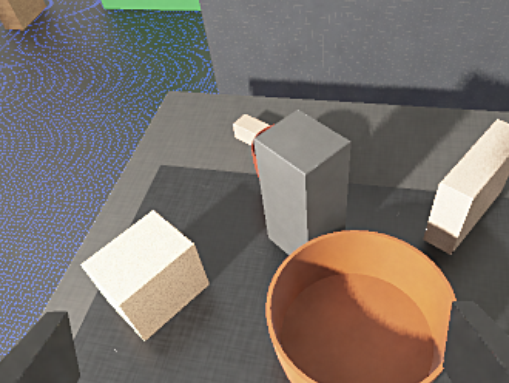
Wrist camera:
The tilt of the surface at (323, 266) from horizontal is 85°.
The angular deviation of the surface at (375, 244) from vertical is 3°.
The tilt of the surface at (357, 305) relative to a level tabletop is 0°.
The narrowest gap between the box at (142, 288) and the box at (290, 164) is 7.7 cm.
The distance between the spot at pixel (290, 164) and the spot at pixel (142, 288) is 15.4 cm.
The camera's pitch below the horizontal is 47°.
